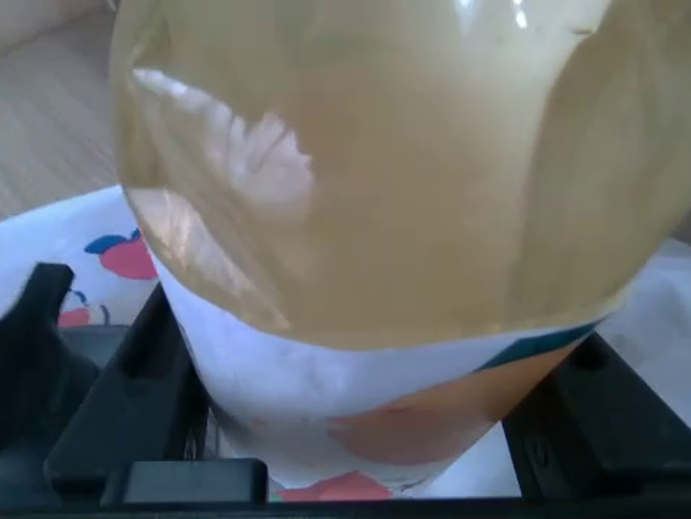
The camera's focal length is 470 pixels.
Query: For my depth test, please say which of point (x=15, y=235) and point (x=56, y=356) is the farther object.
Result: Point (x=15, y=235).
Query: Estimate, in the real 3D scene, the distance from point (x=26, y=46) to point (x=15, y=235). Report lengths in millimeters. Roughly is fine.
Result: 354 millimeters.
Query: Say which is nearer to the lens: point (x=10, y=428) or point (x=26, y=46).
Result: Point (x=10, y=428).
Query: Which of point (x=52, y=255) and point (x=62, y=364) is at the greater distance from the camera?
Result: Point (x=52, y=255).
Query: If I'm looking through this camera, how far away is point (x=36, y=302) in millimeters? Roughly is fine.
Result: 116 millimeters.
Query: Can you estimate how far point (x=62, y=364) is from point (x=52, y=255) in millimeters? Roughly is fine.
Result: 63 millimeters.
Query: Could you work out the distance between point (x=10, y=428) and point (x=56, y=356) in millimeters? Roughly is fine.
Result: 19 millimeters.
